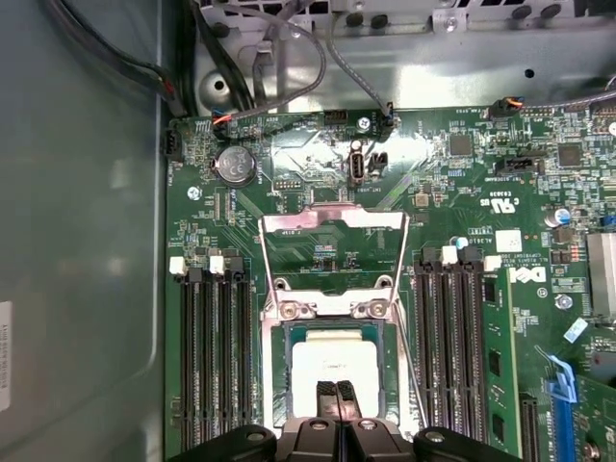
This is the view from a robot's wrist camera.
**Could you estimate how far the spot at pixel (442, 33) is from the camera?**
about 22.8 centimeters

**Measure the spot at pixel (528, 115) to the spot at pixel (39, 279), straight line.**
about 23.9 centimeters

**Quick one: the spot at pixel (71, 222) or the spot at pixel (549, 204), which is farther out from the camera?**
the spot at pixel (549, 204)

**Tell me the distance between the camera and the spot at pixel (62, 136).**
about 13.2 centimeters

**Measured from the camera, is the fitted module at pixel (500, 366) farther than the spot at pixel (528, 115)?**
nope

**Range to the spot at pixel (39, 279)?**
about 12.0 centimeters

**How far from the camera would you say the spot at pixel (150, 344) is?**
about 19.5 centimeters

